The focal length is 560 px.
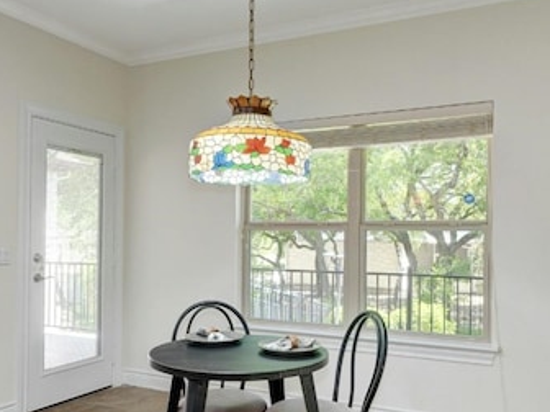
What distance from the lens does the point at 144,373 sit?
4383mm

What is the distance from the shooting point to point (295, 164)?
7.30 feet

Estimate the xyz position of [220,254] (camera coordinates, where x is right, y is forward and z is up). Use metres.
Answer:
(-0.41, 4.13, -0.36)

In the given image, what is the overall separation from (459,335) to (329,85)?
6.05 feet

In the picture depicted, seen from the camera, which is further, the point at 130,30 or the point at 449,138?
the point at 130,30

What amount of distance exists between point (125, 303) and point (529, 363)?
3.00 metres

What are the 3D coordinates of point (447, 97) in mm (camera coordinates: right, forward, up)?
(1061, 3468, 663)

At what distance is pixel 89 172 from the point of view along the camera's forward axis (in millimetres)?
4265

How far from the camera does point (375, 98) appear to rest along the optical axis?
3673 mm

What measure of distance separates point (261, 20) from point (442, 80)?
4.22ft

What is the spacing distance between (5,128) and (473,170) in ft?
9.77

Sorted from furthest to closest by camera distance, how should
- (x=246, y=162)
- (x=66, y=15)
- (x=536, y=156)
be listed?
(x=66, y=15)
(x=536, y=156)
(x=246, y=162)

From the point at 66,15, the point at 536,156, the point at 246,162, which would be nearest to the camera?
the point at 246,162

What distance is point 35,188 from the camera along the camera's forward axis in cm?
379

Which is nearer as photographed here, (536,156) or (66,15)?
(536,156)

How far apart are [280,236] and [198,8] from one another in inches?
64.0

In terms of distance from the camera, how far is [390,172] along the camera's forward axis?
3.71 metres

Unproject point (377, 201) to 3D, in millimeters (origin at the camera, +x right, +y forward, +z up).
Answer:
(685, 3740, 22)

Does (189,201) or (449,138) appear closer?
(449,138)

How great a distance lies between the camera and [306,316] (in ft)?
12.8

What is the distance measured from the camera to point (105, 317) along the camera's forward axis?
14.3ft

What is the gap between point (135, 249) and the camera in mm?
4493

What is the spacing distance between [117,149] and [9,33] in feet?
3.75
